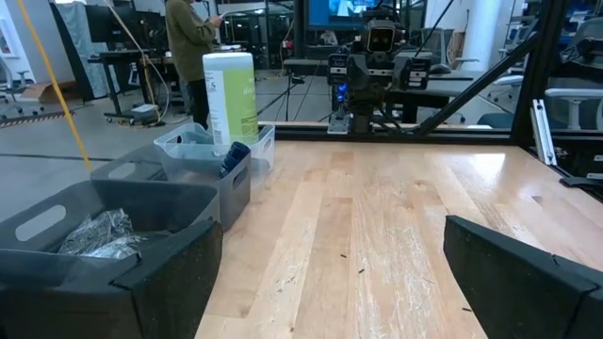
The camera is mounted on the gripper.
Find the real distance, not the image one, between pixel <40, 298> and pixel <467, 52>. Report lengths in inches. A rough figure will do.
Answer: ~200 in.
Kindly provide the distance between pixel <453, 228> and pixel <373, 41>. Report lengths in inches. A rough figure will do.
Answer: ~21 in.
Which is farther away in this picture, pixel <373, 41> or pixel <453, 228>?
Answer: Pixel <373, 41>.
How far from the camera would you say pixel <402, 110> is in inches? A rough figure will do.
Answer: ~45 in.
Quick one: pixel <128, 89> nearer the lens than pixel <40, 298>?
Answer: Nope.
